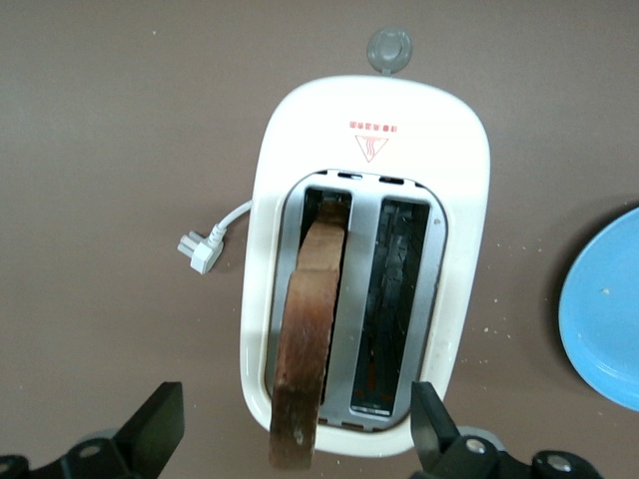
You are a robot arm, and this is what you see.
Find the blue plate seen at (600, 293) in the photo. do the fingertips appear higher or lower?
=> Lower
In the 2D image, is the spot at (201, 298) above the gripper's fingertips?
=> Yes
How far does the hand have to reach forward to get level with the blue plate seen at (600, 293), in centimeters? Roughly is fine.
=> 18 cm
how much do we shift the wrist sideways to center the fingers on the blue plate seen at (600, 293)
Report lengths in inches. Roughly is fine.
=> Right by 10 in
